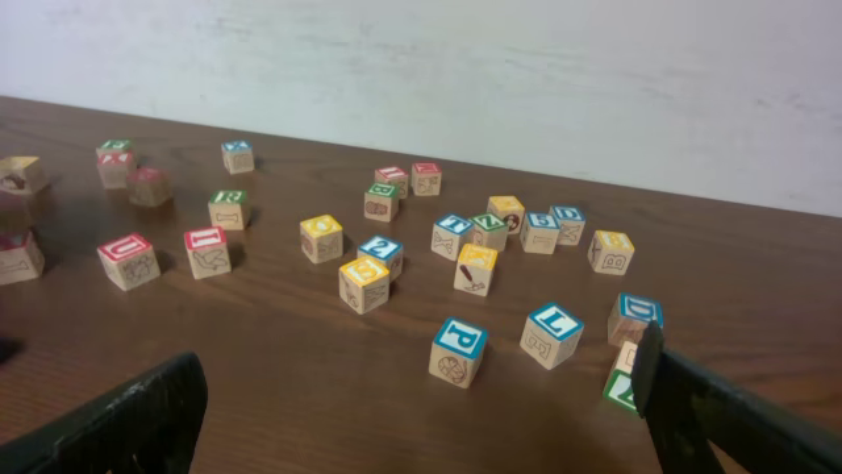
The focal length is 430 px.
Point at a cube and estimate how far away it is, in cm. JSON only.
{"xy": [461, 340], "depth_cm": 28.7}
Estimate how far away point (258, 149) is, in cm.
59.9
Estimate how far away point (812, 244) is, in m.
0.504
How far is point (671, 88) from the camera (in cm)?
52.3
